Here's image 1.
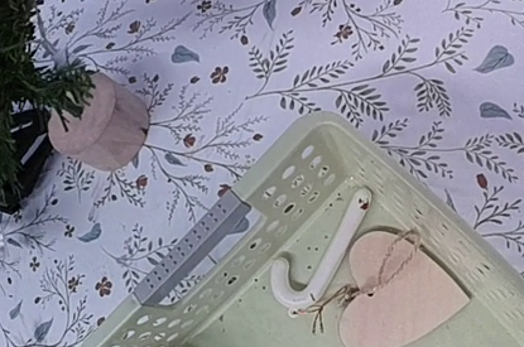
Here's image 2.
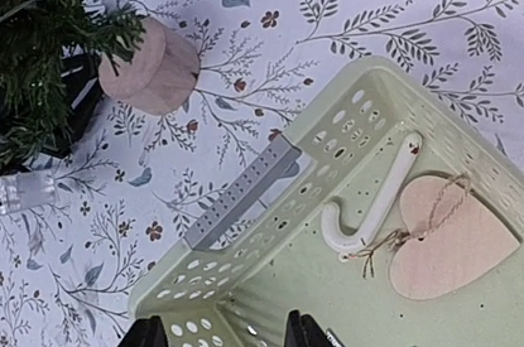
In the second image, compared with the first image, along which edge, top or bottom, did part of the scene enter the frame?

bottom

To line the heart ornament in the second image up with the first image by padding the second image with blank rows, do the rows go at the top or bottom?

top

